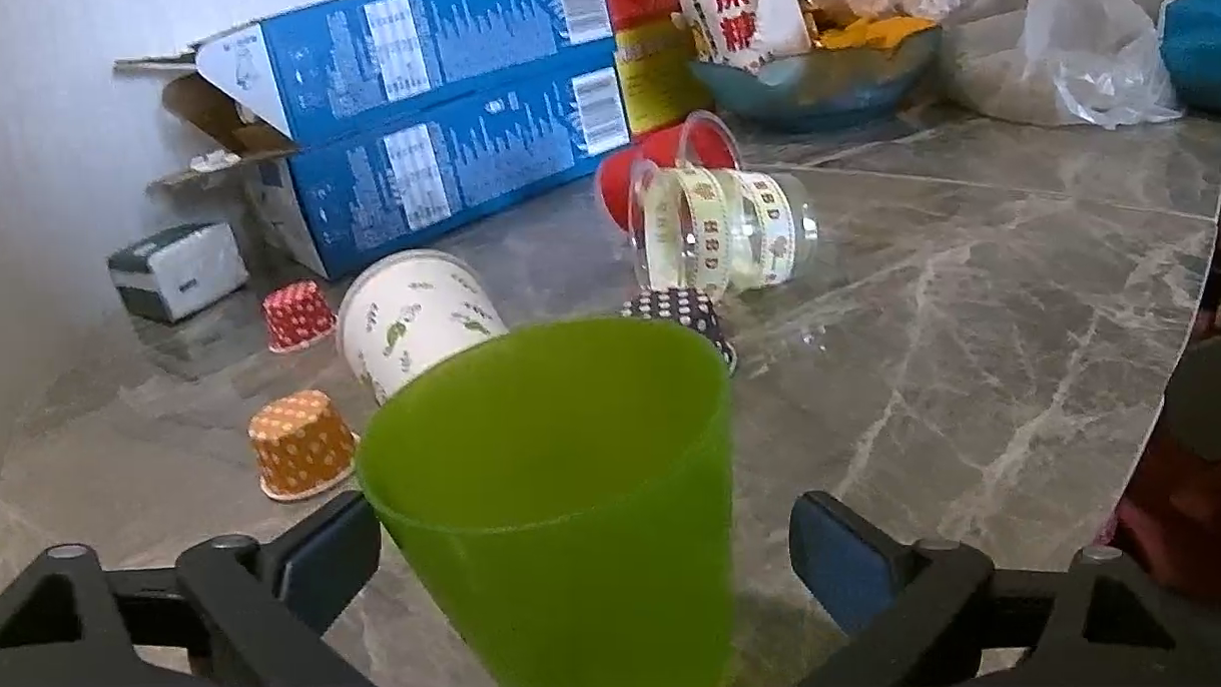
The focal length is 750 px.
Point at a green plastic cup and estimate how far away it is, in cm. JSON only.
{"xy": [552, 477], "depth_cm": 17.5}
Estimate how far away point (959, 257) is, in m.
0.344
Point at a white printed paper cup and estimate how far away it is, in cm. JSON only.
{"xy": [413, 309], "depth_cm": 27.7}
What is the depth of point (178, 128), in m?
0.672
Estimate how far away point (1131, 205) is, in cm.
35.1
